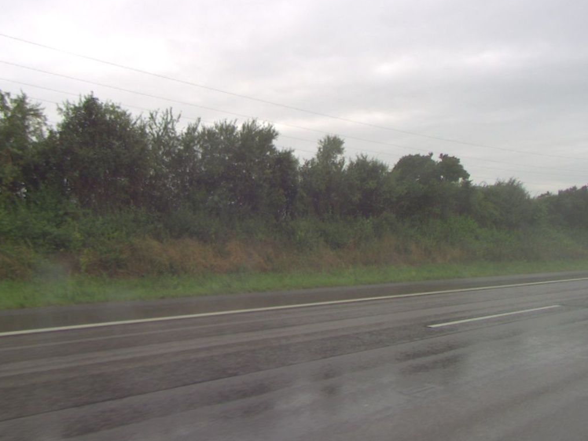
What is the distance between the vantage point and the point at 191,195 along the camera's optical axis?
24971 mm

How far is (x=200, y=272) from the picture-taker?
19829mm

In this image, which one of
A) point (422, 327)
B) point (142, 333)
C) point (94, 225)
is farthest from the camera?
point (94, 225)

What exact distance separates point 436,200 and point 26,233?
27.1m

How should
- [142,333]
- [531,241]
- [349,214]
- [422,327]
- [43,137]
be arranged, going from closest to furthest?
[142,333] → [422,327] → [43,137] → [349,214] → [531,241]

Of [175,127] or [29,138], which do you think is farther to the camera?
[175,127]

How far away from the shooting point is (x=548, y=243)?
43.3 metres

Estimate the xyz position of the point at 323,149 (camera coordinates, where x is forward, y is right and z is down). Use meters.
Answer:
(30.83, 1.50, -3.61)

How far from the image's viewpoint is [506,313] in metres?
12.0

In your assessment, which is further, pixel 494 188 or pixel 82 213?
pixel 494 188

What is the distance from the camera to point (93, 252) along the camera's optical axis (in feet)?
58.7

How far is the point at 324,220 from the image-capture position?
28708mm

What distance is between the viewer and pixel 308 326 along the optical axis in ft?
32.4

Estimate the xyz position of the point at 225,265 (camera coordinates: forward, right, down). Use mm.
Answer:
(21311, -2581, 1623)

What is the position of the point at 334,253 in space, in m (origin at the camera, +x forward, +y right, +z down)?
(27.33, 1.87, 1.48)

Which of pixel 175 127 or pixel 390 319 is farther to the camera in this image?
pixel 175 127

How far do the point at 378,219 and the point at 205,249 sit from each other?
13.1m

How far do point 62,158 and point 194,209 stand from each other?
6.25 meters

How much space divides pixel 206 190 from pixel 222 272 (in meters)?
6.31

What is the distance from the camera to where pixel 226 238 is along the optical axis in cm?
2315

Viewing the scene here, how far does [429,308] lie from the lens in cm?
1320

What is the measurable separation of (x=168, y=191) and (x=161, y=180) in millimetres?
560

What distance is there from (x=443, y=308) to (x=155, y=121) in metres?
15.1
